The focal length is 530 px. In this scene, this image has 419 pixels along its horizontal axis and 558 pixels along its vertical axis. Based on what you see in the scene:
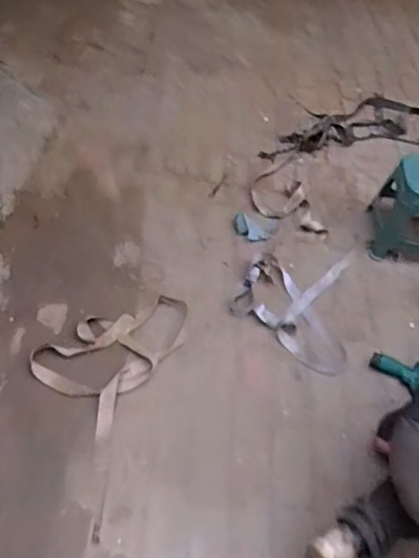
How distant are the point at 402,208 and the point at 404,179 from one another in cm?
10.5

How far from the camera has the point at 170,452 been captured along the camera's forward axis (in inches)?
62.12

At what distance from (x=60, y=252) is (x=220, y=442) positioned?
96.6 cm

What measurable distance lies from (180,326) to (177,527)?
0.643m

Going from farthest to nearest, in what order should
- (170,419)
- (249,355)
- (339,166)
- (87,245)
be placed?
(339,166), (87,245), (249,355), (170,419)

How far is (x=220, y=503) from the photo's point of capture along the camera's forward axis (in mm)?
1507

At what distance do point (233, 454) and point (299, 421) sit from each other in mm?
247

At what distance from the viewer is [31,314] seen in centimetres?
184.6

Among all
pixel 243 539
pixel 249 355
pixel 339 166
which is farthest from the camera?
pixel 339 166

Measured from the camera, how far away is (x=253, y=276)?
2005 millimetres

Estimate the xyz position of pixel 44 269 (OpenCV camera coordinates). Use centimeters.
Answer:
(-62.8, -3.7, 199.4)

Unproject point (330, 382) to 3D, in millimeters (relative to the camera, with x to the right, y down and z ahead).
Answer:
(400, 344, 1786)

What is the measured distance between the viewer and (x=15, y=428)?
62.00 inches

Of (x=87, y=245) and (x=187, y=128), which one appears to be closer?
(x=87, y=245)

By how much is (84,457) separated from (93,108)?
1.831 m

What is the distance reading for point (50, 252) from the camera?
2063 millimetres

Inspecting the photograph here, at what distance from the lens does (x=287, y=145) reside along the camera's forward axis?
8.056 ft

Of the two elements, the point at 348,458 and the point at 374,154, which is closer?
the point at 348,458

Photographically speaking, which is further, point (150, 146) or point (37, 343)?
point (150, 146)

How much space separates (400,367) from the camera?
5.810 ft

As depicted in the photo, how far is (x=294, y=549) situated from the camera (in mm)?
1433

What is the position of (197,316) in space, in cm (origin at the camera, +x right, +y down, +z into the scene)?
(-4.3, 13.4, 188.3)

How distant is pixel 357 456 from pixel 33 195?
5.204ft
